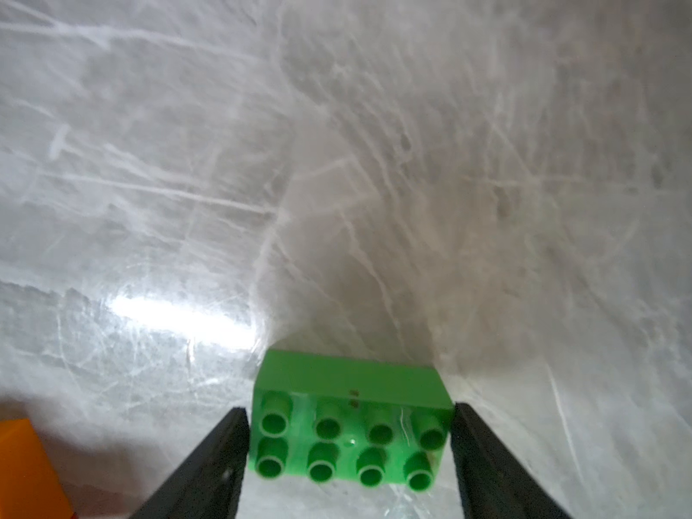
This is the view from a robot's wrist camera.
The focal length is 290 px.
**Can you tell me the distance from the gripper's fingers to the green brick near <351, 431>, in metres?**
around 0.004 metres

